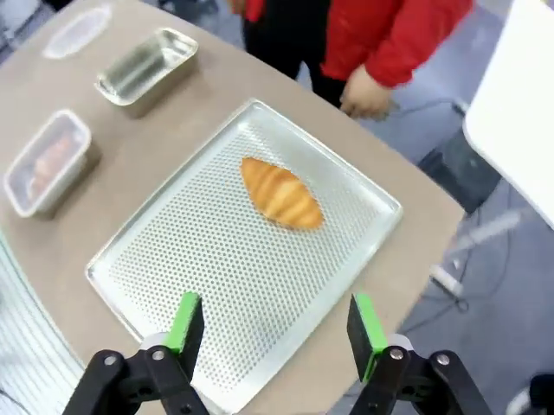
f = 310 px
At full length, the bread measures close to 14.5 cm.
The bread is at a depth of 42.1 cm.
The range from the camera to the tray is 43.3 cm.
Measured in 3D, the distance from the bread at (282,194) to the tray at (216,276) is 14.7 cm.
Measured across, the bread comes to 7.0 cm.
